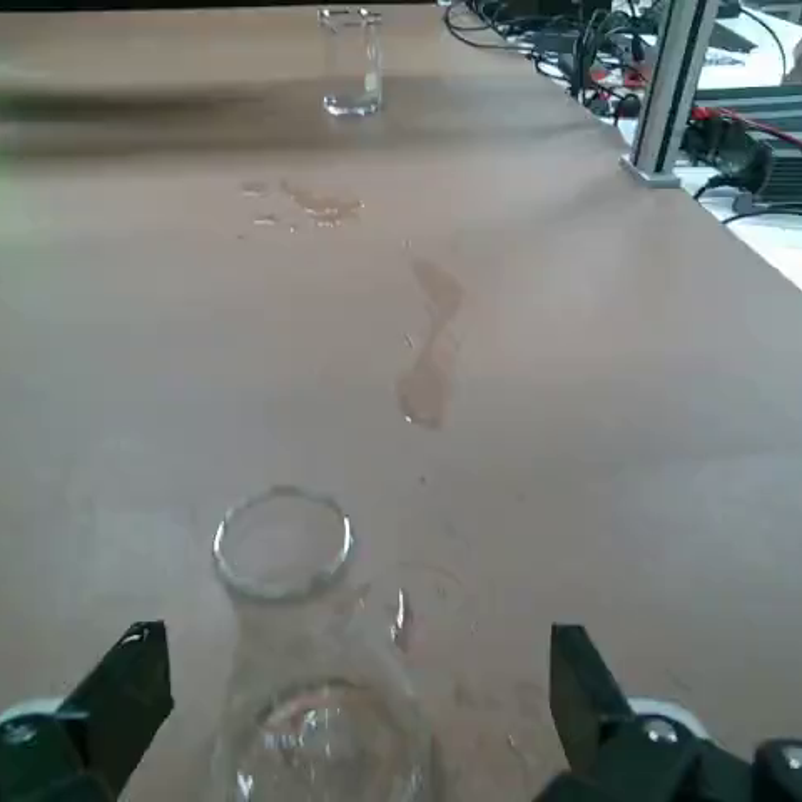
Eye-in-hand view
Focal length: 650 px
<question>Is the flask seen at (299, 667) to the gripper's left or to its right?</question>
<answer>left</answer>
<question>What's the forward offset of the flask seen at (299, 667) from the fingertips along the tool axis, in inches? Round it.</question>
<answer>5</answer>
